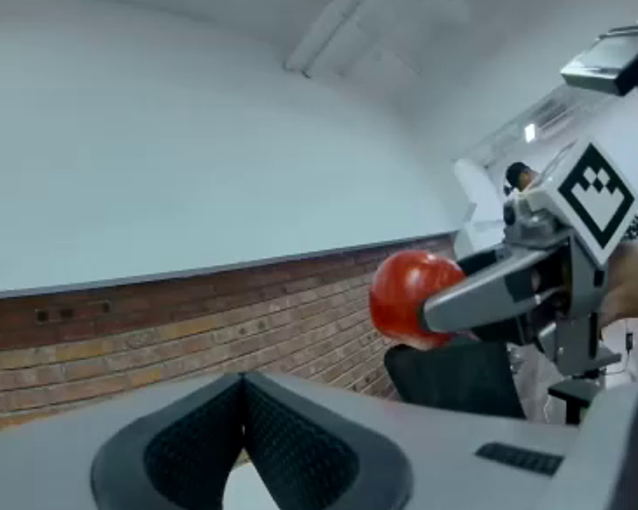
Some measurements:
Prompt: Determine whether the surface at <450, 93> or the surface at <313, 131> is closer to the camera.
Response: The surface at <313, 131> is nearer.

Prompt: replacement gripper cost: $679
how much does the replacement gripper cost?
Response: $679

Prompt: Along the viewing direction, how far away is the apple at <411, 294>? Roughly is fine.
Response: It's 18 centimeters away.

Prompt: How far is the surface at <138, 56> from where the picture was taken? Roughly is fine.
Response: I'd say 84 centimeters.

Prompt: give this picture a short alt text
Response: robot gripper holding a round red object

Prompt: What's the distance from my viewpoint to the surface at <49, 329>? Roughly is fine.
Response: I'd say 47 centimeters.

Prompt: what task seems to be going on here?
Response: it looks like one gripper is holding up a round red object, maybe to move it or pass it to the other gripper.

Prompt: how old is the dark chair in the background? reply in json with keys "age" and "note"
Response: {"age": null, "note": "can't tell the chair's age from a photo"}

